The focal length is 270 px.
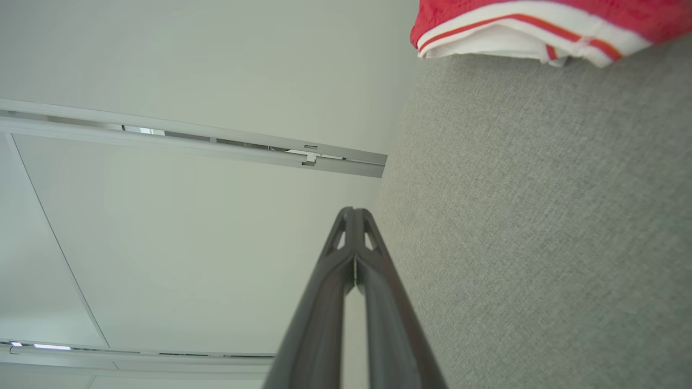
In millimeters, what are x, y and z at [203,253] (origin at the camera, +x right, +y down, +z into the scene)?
(-425, 173, 780)

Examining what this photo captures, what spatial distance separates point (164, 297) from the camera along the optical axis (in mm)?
856

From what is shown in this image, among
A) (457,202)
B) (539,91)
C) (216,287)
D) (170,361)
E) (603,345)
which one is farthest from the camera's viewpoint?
(170,361)

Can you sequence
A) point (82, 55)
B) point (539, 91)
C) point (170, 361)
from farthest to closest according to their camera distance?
point (170, 361)
point (82, 55)
point (539, 91)

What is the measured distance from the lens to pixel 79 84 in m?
0.545

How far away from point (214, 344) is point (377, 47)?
3.723ft

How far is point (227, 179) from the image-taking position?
675 mm

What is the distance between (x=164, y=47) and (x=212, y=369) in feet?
3.764

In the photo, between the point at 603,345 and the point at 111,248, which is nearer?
the point at 603,345

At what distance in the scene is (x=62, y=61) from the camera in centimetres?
52.0

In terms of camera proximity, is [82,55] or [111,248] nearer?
[82,55]

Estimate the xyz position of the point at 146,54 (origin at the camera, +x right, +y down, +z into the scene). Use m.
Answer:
(-0.415, -0.291, 0.532)

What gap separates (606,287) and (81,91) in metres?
0.863

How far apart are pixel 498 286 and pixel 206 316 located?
1.016 meters

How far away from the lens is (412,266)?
0.912ft

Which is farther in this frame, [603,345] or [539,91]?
[539,91]

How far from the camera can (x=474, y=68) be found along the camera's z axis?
0.215 meters

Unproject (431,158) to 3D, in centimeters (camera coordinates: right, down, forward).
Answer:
(8.4, -3.6, 26.7)

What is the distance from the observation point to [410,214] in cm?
29.7

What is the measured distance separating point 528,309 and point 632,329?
4.9 cm

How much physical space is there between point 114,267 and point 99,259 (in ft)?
0.154

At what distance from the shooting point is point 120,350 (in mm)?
979

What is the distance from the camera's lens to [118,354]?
97.5 centimetres
